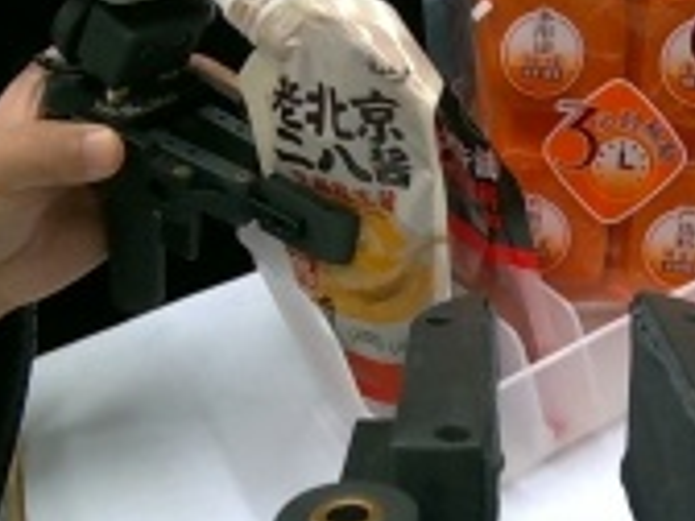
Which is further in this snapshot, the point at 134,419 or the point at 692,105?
the point at 134,419

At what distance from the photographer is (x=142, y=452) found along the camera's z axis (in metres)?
0.433

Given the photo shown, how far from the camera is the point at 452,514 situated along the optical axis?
0.075 metres

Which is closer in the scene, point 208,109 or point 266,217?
point 266,217

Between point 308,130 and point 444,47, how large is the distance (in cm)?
10.9

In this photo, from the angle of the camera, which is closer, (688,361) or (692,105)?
(688,361)

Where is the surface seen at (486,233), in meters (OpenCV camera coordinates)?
(0.052, -0.010, 0.330)

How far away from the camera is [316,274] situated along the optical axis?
1.180 feet

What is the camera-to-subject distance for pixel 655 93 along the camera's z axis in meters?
0.365

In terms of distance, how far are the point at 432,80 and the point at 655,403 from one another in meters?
0.220

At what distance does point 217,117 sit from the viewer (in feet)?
1.256

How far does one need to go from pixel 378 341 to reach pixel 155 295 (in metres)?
0.128

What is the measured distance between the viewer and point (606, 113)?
0.375 m

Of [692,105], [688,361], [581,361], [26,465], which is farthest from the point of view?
[26,465]

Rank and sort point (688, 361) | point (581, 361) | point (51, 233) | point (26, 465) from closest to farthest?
1. point (688, 361)
2. point (581, 361)
3. point (51, 233)
4. point (26, 465)

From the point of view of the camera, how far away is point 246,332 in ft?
1.657

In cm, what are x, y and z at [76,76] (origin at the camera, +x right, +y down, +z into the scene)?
(-10.2, -7.0, 36.9)

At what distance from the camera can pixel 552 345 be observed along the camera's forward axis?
0.336m

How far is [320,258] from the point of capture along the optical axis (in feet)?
1.139

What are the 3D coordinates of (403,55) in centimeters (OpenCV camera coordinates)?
(1.9, -6.6, 29.3)

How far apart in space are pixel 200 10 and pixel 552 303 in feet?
0.588

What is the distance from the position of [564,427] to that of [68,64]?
23.8 cm
